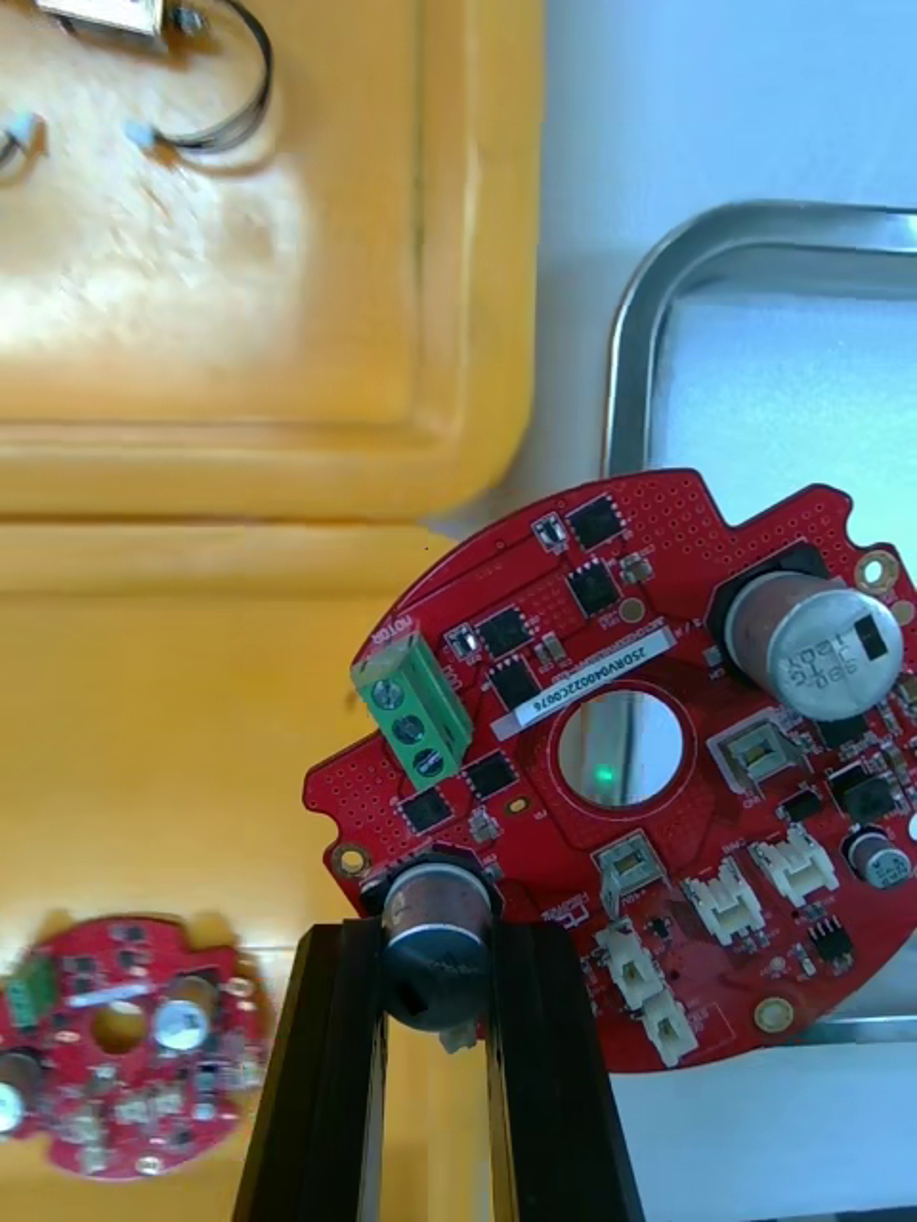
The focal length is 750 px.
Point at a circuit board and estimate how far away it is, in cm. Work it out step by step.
Location: (109, 1096)
Endpoints: (132, 917), (132, 1179)
Apparent size = 1179 - 917 = 262 px
True size ≈ 9.1 cm
Distance = focal length × true size / apparent size = 750 × 9.1 / 262 = 26.0 cm
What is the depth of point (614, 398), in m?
0.202
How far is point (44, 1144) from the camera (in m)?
0.250
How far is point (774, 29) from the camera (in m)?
0.210
